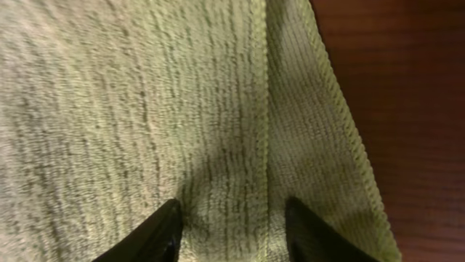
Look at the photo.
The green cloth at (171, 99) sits 51 mm from the gripper's fingertips.
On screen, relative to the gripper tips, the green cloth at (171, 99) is higher.
